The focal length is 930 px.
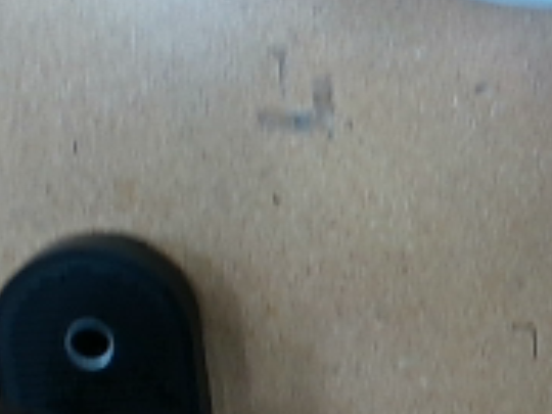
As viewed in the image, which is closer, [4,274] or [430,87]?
[430,87]

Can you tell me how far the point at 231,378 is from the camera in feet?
1.926

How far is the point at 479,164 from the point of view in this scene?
1.747ft

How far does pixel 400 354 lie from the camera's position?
22.47 inches

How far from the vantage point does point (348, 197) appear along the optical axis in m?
0.546

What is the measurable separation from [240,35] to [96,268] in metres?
0.155

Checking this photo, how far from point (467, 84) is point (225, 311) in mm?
199

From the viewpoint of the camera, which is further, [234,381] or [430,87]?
[234,381]

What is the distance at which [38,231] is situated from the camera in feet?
1.879

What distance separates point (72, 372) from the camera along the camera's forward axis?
22.17 inches

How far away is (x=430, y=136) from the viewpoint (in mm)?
531

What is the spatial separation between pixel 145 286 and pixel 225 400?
0.099 metres

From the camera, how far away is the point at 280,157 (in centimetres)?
54.4

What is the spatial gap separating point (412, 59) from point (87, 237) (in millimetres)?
215

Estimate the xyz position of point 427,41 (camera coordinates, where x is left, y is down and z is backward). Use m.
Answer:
(-0.085, -0.092, -0.516)

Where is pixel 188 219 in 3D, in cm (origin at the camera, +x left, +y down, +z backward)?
(5.1, 0.7, -56.0)

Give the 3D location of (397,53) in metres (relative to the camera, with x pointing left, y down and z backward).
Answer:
(-0.068, -0.086, -0.520)

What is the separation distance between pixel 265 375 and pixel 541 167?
211mm

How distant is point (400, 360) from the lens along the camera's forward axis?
0.572 meters

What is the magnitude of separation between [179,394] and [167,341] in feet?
0.110
